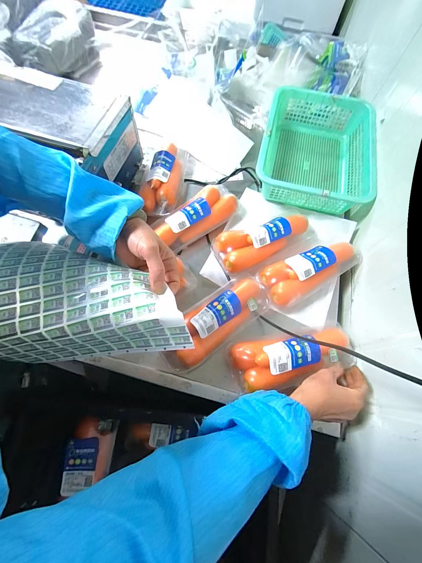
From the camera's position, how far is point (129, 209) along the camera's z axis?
1.091 ft

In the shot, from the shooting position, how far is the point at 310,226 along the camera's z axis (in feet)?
1.96

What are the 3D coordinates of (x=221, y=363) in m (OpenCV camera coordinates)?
(0.020, 0.160, 0.483)

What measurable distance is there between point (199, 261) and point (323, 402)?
35.7cm

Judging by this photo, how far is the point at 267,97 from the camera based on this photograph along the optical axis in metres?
0.76

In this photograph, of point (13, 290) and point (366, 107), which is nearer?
point (13, 290)

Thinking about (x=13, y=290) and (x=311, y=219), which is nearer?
(x=13, y=290)

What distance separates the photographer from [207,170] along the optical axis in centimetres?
67.9

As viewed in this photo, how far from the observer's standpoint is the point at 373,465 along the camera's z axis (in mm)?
376

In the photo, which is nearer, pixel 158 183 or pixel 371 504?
pixel 371 504

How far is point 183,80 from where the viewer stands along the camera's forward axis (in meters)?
0.76

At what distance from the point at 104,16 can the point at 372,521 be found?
1.52 metres

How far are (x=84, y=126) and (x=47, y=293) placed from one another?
1.148 ft

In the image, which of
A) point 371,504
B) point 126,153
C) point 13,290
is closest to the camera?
point 13,290

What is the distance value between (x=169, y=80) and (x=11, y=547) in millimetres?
964

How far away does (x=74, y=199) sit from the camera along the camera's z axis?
31.7cm

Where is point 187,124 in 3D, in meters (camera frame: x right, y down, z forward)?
(-0.069, -0.454, 0.716)

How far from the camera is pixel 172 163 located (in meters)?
0.62

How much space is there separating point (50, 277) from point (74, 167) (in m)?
0.15

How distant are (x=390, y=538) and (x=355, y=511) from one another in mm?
66

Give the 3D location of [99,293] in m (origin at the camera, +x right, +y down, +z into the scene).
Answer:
(-0.146, 0.015, 0.325)

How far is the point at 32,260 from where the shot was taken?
354mm

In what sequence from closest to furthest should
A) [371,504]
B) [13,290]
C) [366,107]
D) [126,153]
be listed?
[13,290] < [371,504] < [126,153] < [366,107]
